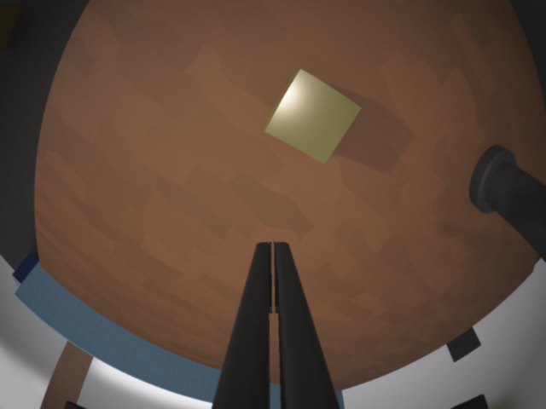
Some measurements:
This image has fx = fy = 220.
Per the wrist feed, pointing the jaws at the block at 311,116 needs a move up.
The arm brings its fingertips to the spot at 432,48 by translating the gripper 6 inches to the right, 5 inches up and 4 inches forward.
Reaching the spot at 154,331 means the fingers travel 10 inches to the left, 14 inches down and 4 inches forward.
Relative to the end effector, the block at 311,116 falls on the right.
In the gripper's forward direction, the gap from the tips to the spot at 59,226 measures 4 inches.
